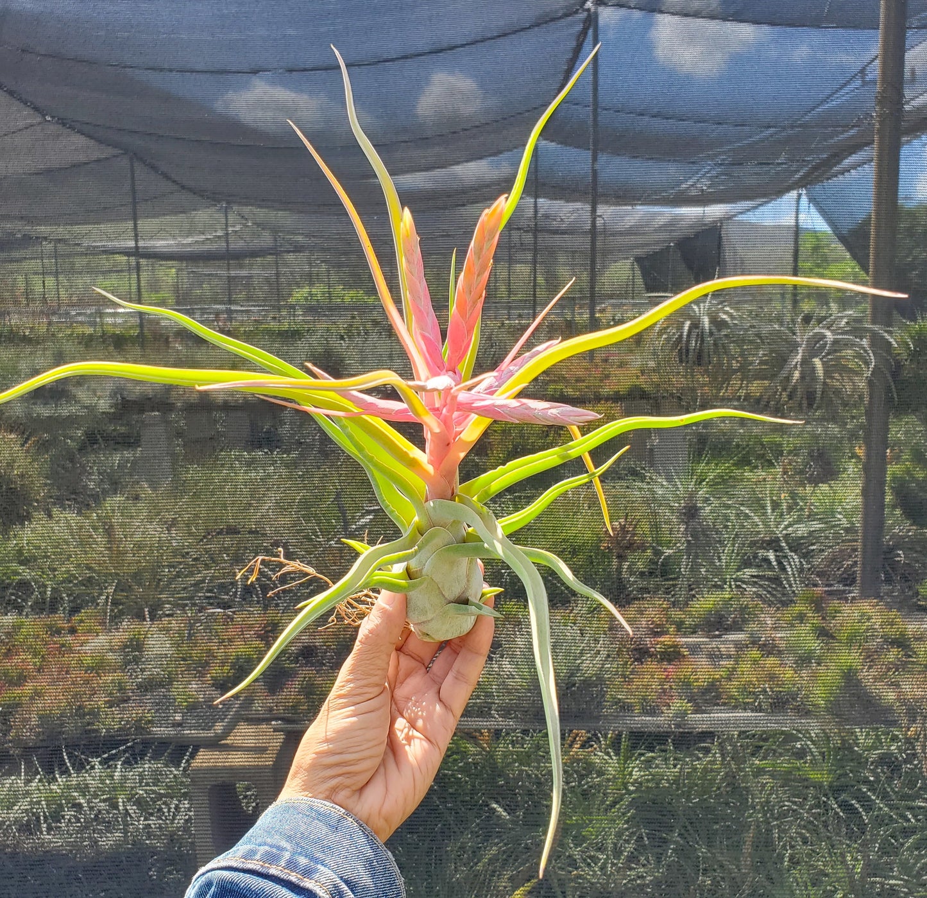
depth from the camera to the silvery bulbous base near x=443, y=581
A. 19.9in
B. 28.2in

A

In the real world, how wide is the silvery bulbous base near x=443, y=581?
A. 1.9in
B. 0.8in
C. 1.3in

A

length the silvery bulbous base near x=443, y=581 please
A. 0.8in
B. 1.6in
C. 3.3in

C

